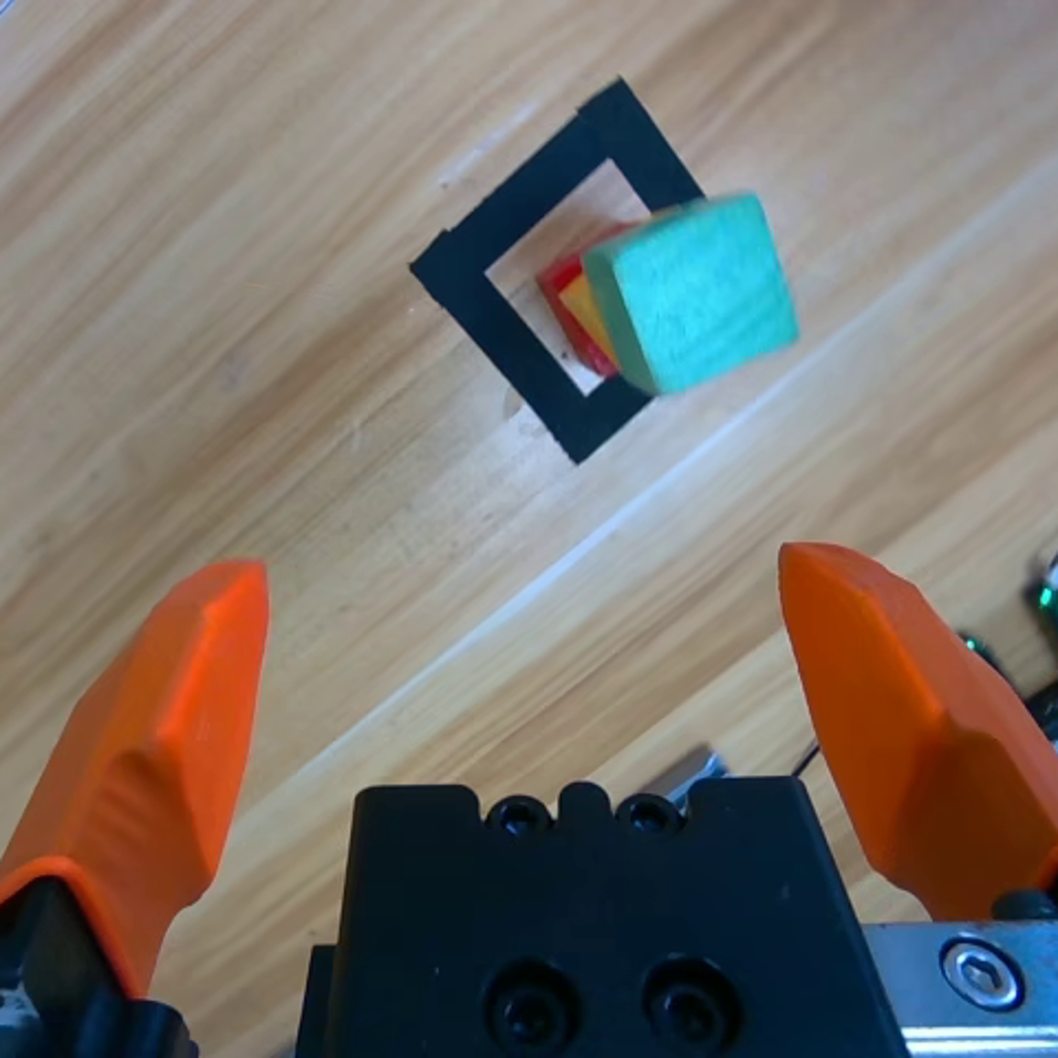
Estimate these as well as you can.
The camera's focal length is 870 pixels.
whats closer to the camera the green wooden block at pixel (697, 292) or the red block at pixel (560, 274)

the green wooden block

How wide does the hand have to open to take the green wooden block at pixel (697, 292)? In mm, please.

roughly 45 mm

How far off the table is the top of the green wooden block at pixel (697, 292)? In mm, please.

roughly 120 mm

